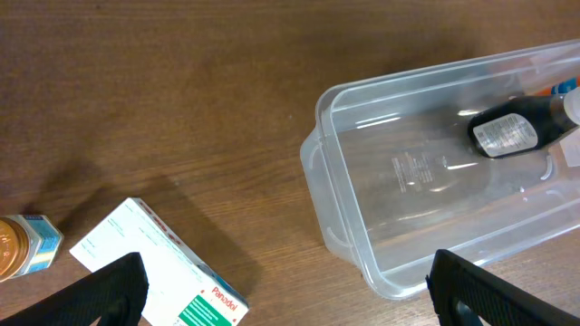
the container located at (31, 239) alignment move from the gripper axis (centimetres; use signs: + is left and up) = (16.3, -5.1)
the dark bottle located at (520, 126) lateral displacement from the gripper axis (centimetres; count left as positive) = -20.0
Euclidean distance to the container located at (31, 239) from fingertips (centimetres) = 18.6
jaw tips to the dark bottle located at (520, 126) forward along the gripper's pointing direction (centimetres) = 17.2
